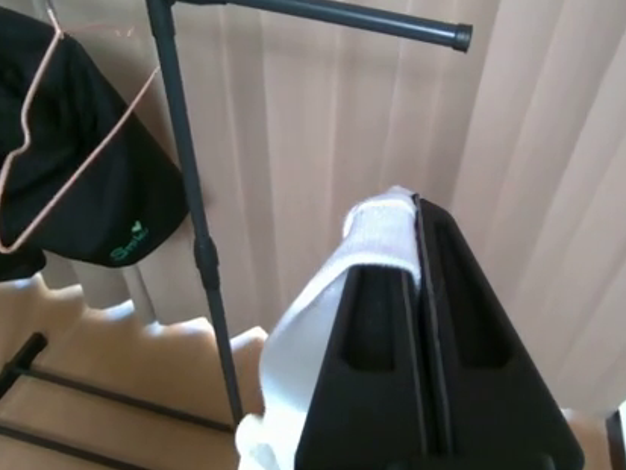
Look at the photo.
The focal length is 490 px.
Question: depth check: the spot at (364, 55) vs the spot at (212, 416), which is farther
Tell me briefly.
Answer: The spot at (212, 416).

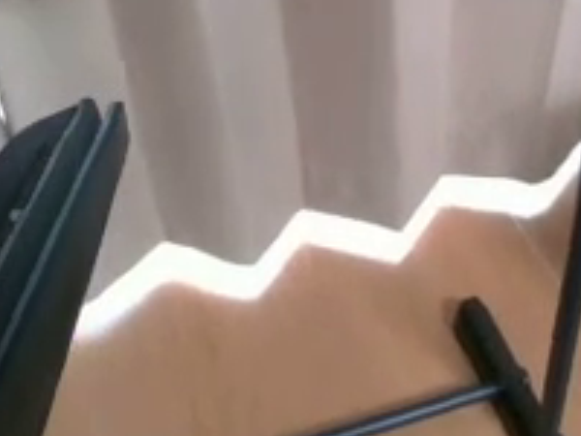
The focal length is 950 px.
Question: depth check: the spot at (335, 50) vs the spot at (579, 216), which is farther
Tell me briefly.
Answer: The spot at (335, 50).

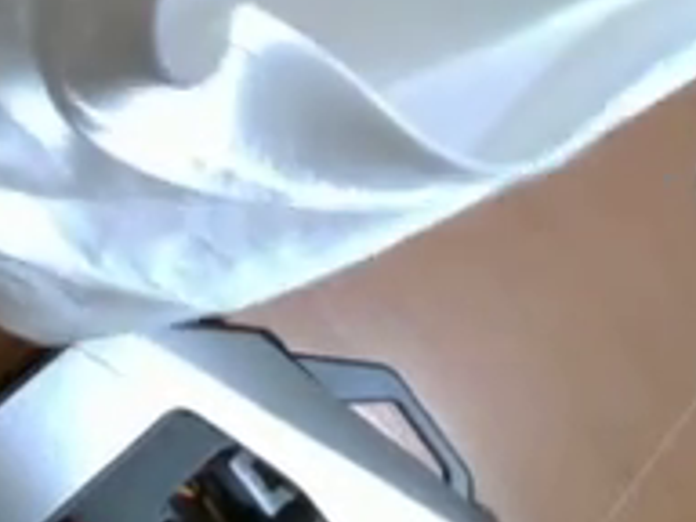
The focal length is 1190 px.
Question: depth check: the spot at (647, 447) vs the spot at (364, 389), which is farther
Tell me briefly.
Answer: The spot at (647, 447).

